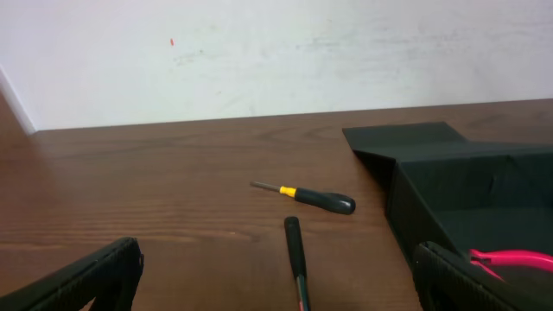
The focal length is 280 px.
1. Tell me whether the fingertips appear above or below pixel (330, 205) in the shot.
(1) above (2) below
(2) below
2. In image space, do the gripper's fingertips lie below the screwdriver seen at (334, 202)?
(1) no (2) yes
(2) yes
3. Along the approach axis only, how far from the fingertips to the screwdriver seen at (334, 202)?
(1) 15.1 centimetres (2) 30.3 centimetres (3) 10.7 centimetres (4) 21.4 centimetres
(4) 21.4 centimetres
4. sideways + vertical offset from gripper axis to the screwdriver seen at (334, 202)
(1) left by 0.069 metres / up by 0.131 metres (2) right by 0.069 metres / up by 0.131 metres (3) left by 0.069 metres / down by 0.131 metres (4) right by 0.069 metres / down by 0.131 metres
(4) right by 0.069 metres / down by 0.131 metres
